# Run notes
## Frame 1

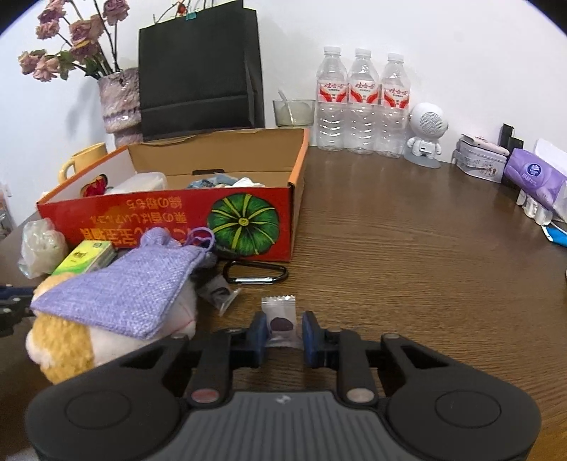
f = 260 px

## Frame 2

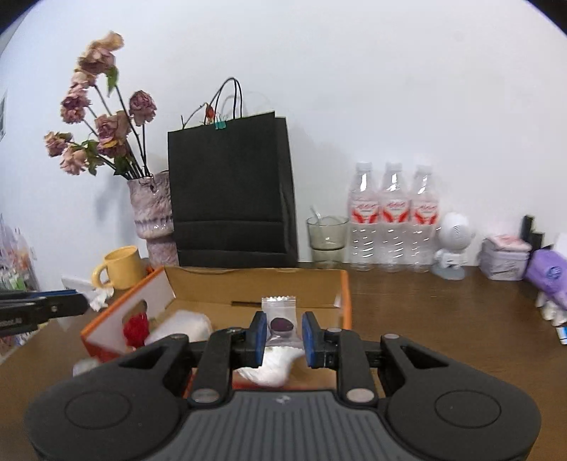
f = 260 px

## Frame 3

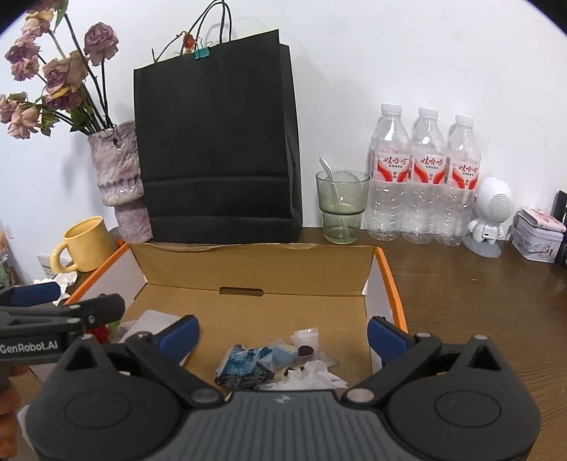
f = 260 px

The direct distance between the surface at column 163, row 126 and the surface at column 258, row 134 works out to 0.158 meters.
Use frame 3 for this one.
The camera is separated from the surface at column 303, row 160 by 0.442 meters.
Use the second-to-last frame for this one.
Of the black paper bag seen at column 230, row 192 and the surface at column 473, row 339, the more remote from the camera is the black paper bag seen at column 230, row 192.
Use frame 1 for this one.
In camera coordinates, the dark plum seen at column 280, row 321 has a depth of 0.130 meters.
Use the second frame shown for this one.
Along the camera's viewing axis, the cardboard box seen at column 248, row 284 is 0.441 meters out.
